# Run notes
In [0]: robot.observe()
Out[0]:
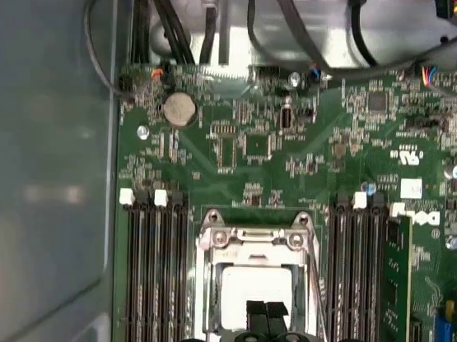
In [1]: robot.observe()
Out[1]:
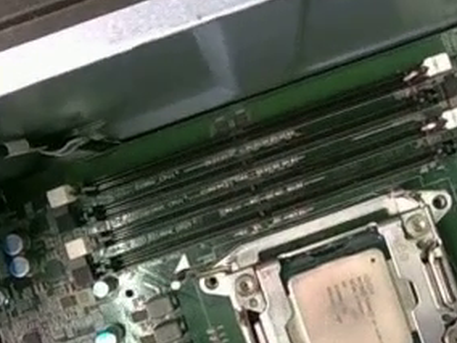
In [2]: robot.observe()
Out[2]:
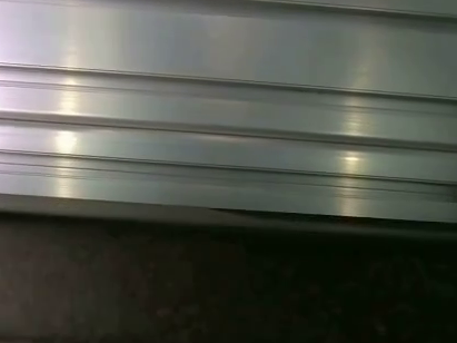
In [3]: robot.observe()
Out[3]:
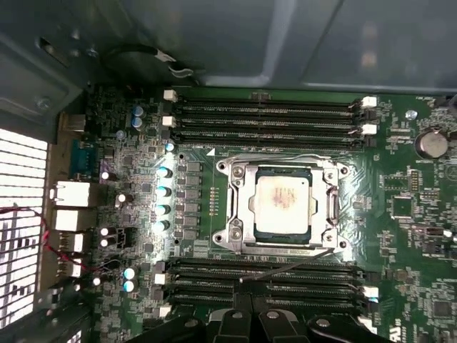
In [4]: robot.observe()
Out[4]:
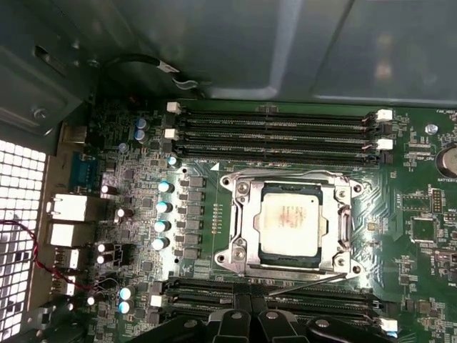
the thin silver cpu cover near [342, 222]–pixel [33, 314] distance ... 21 centimetres
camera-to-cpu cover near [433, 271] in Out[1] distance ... 24 centimetres
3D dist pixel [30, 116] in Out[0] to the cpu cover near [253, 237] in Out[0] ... 13 centimetres
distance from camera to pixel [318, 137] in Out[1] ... 25 centimetres
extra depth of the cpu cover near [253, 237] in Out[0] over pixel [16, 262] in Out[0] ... 7 centimetres
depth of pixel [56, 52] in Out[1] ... 10 centimetres
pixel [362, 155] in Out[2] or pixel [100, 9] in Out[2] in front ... pixel [100, 9] in Out[2]
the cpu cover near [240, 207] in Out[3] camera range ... 21 centimetres
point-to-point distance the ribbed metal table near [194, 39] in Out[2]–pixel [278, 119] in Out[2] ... 6 centimetres
